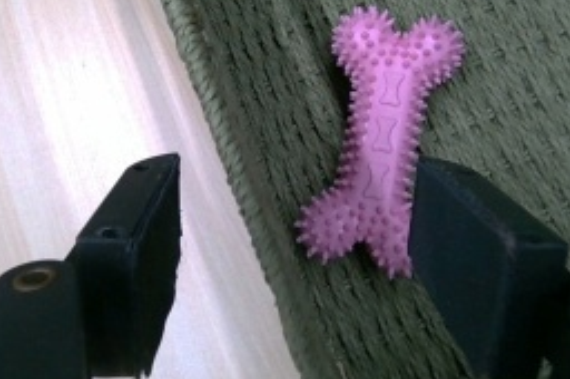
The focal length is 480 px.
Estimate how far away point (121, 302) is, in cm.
7.2
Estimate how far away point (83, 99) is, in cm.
26.8
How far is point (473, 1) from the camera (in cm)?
24.0
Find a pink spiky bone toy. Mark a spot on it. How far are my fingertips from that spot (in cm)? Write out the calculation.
Where the fingertips would meet: pixel (286, 190), depth ≈ 11.2 cm
Pink spiky bone toy: pixel (379, 143), depth ≈ 20.9 cm
Ahead = object depth - fingertip depth = 20.9 - 11.2 = 9.7 cm
Right of the fingertips ≈ 4.8 cm
Down from the fingertips ≈ -1.3 cm
Total distance = sqrt(ahead^2 + right^2 + down^2) = sqrt(9.7^2 + 4.8^2 + (-1.3)^2) = 10.9 cm
